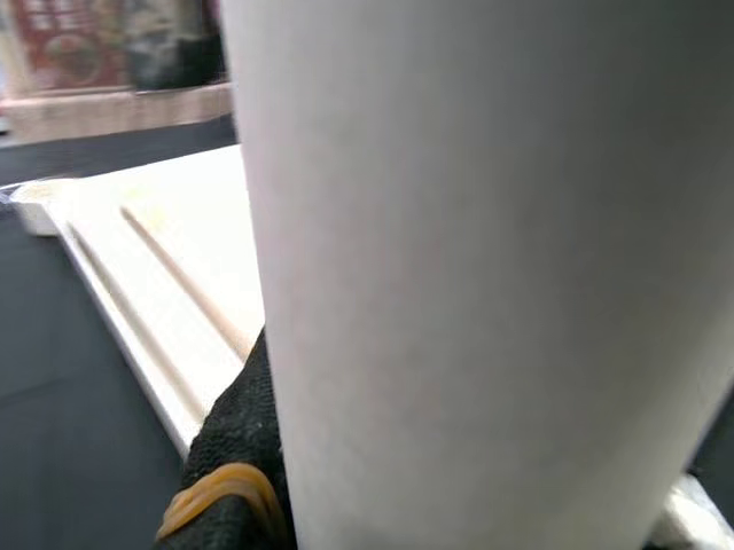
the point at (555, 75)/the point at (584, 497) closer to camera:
the point at (555, 75)
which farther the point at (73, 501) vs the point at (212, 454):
the point at (73, 501)
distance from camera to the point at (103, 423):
8.5 inches
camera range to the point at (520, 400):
2.1 inches
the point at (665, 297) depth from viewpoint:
1.8 inches
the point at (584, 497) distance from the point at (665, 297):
1.2 inches
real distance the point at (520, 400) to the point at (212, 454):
1.6 inches
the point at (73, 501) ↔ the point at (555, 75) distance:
8.9 inches
